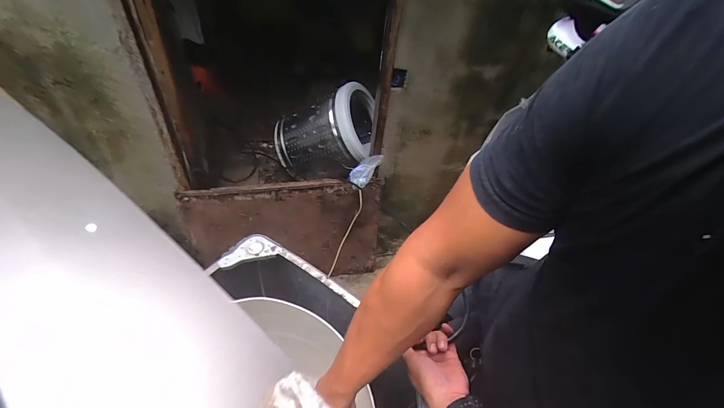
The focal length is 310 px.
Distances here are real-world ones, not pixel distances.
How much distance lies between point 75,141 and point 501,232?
131.9 cm

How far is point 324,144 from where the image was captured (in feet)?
5.008

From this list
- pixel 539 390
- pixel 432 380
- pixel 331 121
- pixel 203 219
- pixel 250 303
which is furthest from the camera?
pixel 331 121

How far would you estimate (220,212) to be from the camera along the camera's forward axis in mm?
1283

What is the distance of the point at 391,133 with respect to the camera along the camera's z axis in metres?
1.269

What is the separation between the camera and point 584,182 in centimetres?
21.3

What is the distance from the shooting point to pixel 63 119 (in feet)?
3.131

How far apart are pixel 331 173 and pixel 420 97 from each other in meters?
0.663

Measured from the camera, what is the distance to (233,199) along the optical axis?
124.3cm

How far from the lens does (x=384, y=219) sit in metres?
1.609

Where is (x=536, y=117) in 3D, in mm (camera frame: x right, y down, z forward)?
(136, -67, 240)

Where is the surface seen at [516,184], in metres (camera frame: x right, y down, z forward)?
(0.128, -0.016, 0.255)

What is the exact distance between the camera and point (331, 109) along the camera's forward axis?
58.89 inches

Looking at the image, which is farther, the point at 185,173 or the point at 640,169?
the point at 185,173

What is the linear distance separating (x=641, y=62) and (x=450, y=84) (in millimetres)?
1076

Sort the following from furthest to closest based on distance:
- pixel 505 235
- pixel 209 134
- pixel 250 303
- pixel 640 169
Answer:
1. pixel 209 134
2. pixel 250 303
3. pixel 505 235
4. pixel 640 169

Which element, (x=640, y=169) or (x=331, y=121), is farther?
(x=331, y=121)

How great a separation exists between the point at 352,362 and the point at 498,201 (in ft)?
0.884

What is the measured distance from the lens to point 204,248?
4.615 ft

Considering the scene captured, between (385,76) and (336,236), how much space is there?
29.77 inches

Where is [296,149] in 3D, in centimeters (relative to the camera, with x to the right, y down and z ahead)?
(-33.6, -27.7, 158.3)

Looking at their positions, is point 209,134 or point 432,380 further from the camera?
point 209,134

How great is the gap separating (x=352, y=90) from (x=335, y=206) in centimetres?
61.2
